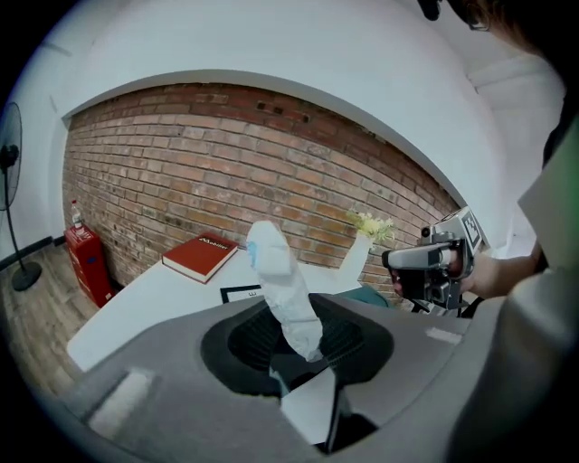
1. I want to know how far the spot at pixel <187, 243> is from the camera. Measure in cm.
42.8
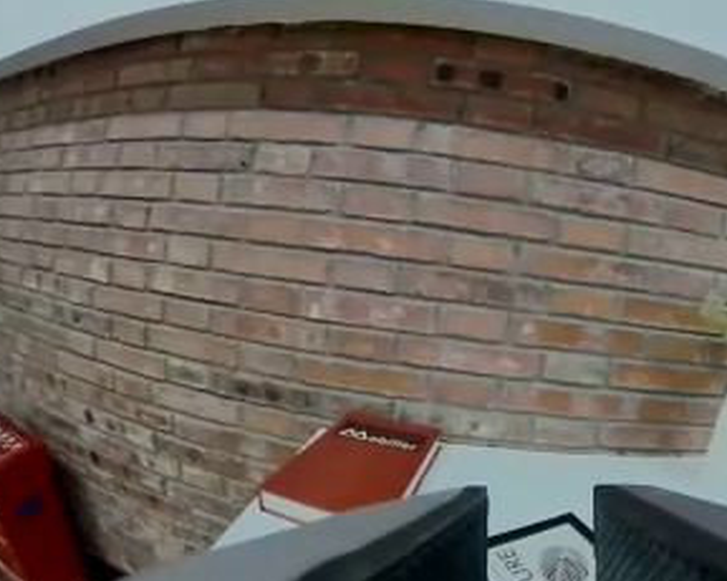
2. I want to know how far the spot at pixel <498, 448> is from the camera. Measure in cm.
61.2
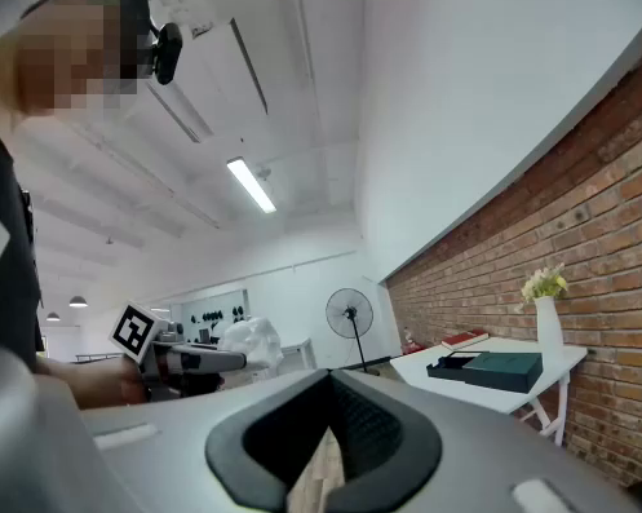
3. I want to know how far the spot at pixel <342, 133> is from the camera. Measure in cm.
226.5
